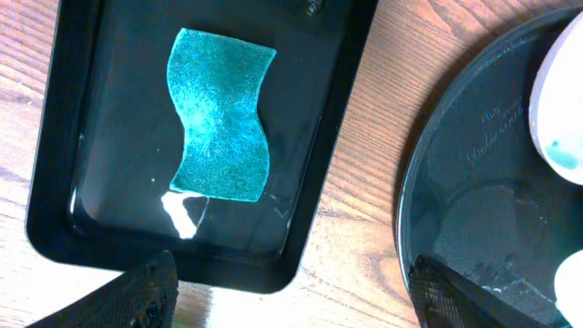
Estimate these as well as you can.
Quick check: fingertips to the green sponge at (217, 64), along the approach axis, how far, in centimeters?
14.2cm from the fingertips.

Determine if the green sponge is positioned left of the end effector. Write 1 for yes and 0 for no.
1

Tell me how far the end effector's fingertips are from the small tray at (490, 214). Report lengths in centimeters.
28.1cm from the fingertips.

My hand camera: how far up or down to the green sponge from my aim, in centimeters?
I'd say 4.5cm up.

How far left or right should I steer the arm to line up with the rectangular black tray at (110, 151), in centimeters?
From here, 13.9cm left.

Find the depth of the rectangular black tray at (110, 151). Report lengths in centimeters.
About 22.3cm from the camera.

